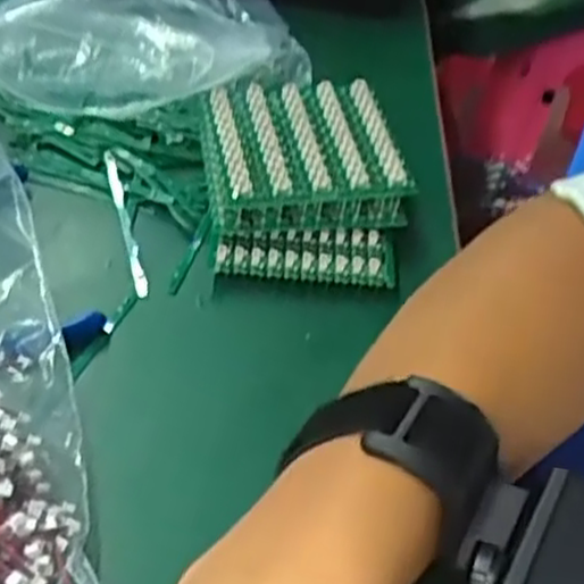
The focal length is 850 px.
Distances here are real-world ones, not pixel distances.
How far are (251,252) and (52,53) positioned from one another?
0.182 meters

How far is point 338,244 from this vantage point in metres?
0.388

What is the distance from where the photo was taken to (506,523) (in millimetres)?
240

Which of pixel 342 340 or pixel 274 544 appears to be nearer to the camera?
pixel 274 544

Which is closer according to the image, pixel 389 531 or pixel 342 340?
pixel 389 531

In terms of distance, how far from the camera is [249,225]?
0.379 metres

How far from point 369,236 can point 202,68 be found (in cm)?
12.7

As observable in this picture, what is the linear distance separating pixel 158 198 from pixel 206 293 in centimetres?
6.2

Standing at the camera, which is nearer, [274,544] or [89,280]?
[274,544]

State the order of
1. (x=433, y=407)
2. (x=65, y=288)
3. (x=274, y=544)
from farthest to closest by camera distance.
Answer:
(x=65, y=288), (x=433, y=407), (x=274, y=544)

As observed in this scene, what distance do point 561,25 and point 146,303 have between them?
102.1cm

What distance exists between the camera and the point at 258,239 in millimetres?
381

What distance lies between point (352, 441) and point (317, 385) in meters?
0.157

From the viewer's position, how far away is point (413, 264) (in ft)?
1.291

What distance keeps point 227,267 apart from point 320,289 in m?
0.043

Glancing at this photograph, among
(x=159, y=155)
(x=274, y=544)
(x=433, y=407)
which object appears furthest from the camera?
(x=159, y=155)

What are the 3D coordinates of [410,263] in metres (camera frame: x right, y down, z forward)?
(0.055, -0.014, 0.394)

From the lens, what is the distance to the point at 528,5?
3.784ft

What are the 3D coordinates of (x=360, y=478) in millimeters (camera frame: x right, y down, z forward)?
(18, 49, 224)

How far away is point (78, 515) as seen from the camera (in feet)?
0.950

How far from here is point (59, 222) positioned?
0.395 metres

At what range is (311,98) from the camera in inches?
16.58

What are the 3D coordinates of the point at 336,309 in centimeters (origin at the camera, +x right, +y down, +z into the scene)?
(2.0, 0.8, 38.4)
